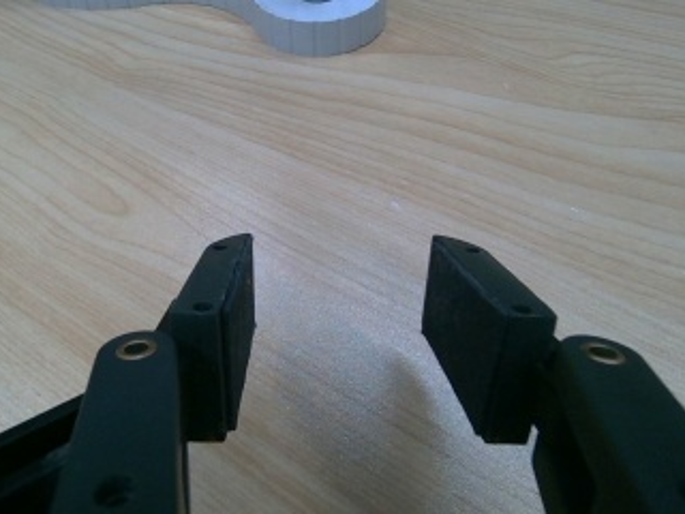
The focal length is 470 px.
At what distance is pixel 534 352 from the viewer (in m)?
0.07

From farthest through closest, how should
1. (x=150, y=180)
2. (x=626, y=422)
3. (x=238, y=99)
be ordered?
(x=238, y=99) > (x=150, y=180) > (x=626, y=422)

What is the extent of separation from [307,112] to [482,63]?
77 mm

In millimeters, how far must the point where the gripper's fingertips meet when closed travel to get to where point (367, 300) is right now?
20

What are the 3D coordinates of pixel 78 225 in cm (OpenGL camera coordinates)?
(-8.4, 1.0, -14.1)

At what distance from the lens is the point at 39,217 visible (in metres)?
0.14

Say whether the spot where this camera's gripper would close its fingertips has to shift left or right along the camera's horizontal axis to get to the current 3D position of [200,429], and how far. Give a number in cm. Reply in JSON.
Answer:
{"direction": "left", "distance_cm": 2.2}

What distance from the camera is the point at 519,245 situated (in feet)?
0.47

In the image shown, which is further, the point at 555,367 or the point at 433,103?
the point at 433,103

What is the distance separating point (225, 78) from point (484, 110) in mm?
102

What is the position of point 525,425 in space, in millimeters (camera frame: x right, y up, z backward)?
(29, -27, -78)

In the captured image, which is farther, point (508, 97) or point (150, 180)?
point (508, 97)

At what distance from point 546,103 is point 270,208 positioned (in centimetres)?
11.2

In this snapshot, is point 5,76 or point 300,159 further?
point 5,76

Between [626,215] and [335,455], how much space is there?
4.51 inches

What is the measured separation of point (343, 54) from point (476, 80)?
55 millimetres

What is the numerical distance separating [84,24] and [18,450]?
21.8 cm

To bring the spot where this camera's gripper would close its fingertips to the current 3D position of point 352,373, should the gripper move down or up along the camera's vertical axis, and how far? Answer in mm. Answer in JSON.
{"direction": "down", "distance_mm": 23}

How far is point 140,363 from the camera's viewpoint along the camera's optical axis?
6.1 cm

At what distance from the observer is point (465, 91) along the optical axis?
0.603ft

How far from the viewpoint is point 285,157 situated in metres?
0.16

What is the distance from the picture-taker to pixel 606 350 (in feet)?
0.23

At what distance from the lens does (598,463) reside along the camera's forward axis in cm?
5.5

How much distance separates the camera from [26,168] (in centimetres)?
15.5

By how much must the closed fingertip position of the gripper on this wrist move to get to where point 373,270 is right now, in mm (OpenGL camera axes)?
(10, 2, -23)

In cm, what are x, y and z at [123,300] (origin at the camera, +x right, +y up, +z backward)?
(-6.2, -1.2, -12.7)

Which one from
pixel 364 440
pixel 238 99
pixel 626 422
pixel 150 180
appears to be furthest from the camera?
pixel 238 99
